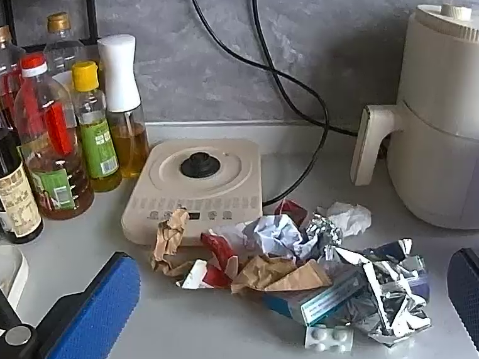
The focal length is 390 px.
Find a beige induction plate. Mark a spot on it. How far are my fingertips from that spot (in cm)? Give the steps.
Where the fingertips would meet: at (290, 248), depth ≈ 13.1 cm
Beige induction plate: at (198, 183), depth ≈ 49.7 cm
Ahead = object depth − fingertip depth = 49.7 − 13.1 = 36.6 cm
Right of the fingertips ≈ -12.2 cm
Down from the fingertips ≈ 1.3 cm
Total distance = √(ahead² + right² + down²) = √(36.6² + (-12.2)² + 1.3²) = 38.6 cm
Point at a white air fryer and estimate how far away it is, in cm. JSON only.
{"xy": [476, 115], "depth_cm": 38.1}
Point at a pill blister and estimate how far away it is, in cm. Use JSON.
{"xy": [328, 337], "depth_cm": 30.6}
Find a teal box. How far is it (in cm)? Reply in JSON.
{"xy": [324, 300], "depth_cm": 31.9}
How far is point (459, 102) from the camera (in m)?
0.385
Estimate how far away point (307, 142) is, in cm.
62.2
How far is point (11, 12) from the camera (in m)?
0.463
